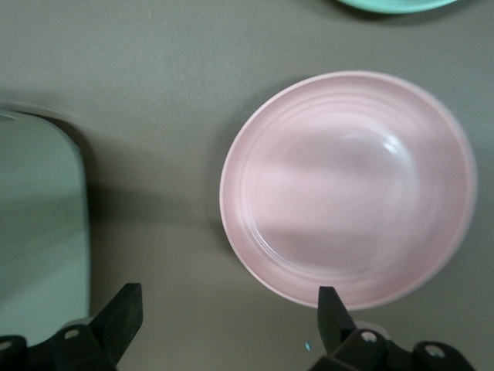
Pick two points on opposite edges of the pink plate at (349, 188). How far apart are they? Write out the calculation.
True size ~ 21.4 cm
Edges: (221, 180), (475, 199)
Size in the image = sqrt((475 - 221)**2 + (199 - 180)**2) = 255 px
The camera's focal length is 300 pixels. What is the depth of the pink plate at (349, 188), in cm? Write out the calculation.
Distance = focal length * true size / size in the image = 300 * 21.4 / 255 = 25.2 cm
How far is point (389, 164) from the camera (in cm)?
25.0
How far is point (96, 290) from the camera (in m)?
0.307
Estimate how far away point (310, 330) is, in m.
0.298
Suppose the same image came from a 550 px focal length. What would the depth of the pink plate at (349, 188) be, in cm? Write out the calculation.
Distance = focal length * true size / size in the image = 550 * 21.4 / 255 = 46.2 cm
